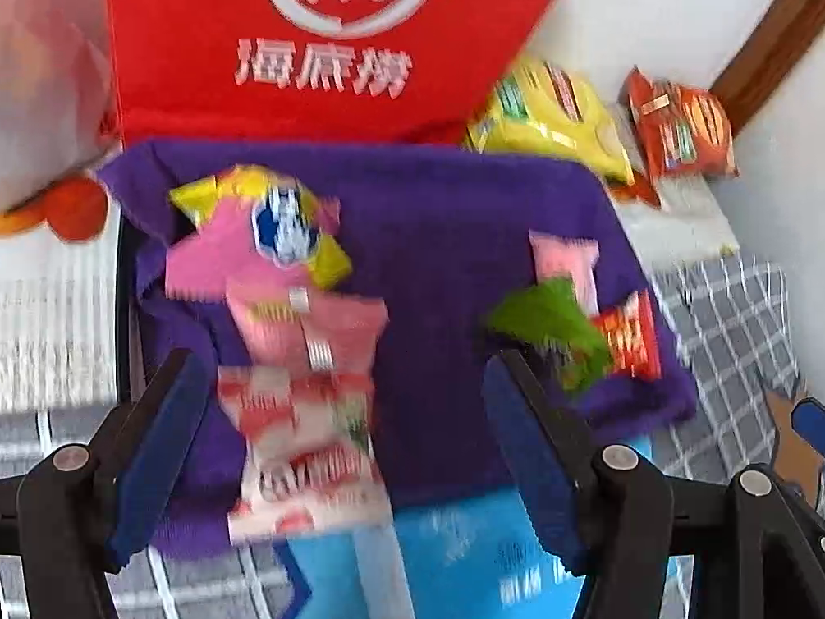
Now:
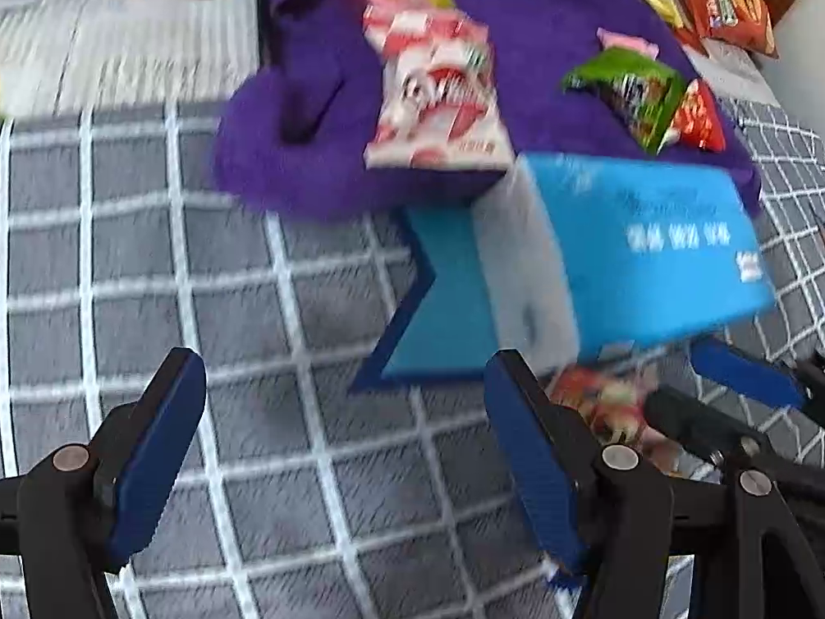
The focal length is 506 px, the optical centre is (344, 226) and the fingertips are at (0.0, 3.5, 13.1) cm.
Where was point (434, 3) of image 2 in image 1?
[320, 291]
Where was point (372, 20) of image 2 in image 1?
[226, 385]
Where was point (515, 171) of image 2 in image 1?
[387, 532]
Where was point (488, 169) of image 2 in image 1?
[361, 525]
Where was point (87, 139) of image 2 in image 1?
out of view
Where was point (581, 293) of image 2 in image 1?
out of view
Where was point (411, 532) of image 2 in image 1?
out of view
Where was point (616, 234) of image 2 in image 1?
[487, 590]
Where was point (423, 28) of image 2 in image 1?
[286, 394]
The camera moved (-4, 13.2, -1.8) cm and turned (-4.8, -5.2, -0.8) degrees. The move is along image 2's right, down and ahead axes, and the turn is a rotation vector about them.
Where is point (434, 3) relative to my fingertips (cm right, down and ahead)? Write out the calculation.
Match in image 1: (320, 291)
Lens distortion: too large to triangulate
Depth by eye ≈ 26.0 cm
Right of the camera ≈ 5.0 cm
Down from the camera ≈ -12.5 cm
Offset = (right, down, depth) − fingertips = (5.0, -12.5, 26.0) − (0.0, 3.5, 13.1) = (5.0, -16.0, 12.9) cm
Between the fingers? no
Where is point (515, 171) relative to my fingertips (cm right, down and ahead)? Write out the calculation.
Match in image 1: (387, 532)
Lens distortion: too large to triangulate
Depth by eye ≈ 20.4 cm
Right of the camera ≈ 7.2 cm
Down from the camera ≈ -2.3 cm
Offset = (right, down, depth) − fingertips = (7.2, -2.3, 20.4) − (0.0, 3.5, 13.1) = (7.2, -5.8, 7.3) cm
Between the fingers? no
